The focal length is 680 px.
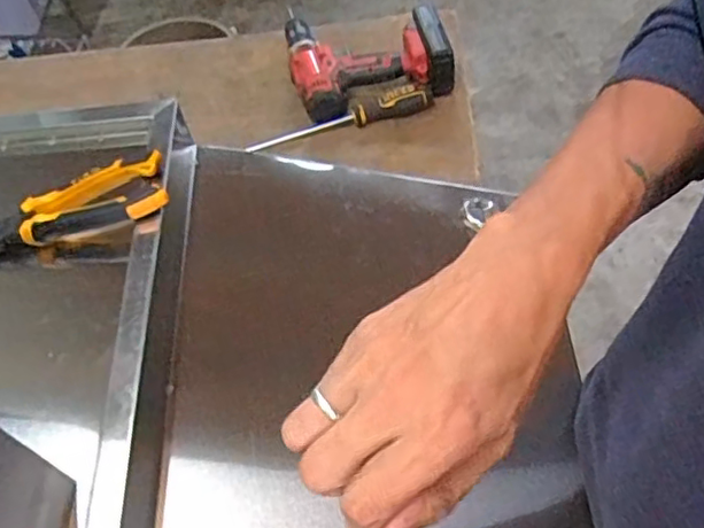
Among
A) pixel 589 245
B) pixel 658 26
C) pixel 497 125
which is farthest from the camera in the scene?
pixel 497 125

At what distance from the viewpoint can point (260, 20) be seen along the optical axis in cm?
222.7

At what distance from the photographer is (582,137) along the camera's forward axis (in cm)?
37.0

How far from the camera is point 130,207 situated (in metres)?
0.50

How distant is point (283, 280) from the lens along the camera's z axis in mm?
565

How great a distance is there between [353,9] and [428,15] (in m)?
1.39

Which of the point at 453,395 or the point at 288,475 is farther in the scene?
the point at 288,475

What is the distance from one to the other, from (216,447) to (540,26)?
6.470 feet

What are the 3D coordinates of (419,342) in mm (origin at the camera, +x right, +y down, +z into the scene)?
(29, 34, 289)

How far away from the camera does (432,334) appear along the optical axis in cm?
29.1

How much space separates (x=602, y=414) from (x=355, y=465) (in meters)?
0.24

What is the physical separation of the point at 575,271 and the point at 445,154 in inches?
22.25

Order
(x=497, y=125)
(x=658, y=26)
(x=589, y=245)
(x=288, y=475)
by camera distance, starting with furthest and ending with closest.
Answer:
(x=497, y=125) → (x=288, y=475) → (x=658, y=26) → (x=589, y=245)

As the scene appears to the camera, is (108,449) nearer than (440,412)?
No

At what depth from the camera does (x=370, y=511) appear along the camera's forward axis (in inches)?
10.61

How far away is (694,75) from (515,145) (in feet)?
4.98

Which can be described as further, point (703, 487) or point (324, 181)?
point (324, 181)

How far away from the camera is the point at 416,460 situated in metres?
0.27

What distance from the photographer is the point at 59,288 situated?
1.883 ft

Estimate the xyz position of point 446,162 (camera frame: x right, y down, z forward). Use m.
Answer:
(0.118, -0.126, 0.851)

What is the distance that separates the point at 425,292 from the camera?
31.5 cm

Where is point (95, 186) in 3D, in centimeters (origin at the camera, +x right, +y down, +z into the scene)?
(-19.0, -5.7, 51.8)

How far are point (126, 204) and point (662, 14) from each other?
369mm
